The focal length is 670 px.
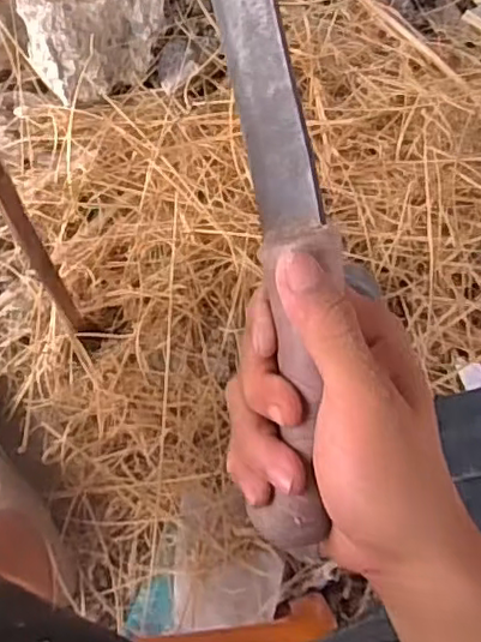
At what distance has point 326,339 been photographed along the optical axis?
0.262 meters

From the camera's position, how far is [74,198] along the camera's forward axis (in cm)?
86.4

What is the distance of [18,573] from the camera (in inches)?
28.40

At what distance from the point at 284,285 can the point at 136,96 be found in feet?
2.486

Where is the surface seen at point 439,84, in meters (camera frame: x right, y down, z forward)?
(0.300, -0.359, 0.976)

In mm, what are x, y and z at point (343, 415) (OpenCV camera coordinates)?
(37, 31, 264)

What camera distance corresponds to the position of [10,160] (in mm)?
901

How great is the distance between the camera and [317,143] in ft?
3.044

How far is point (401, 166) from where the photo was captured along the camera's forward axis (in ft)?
3.053

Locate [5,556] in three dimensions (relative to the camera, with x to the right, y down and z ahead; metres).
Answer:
(-0.235, 0.220, 0.726)

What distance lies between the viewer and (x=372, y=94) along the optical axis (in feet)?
3.188

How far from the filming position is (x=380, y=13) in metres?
1.017

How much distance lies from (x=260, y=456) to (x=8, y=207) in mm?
340

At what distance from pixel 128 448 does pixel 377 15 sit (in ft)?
2.457

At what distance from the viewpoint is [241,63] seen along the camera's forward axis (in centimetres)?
28.4
